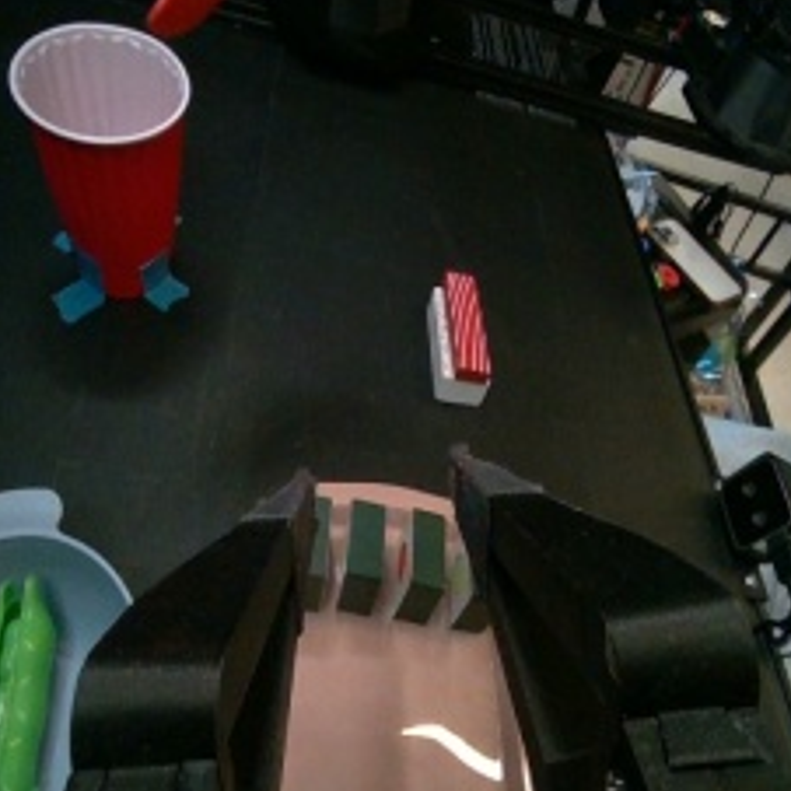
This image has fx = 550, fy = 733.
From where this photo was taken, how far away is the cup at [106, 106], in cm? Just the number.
38.0

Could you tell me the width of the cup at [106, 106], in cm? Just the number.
8.5

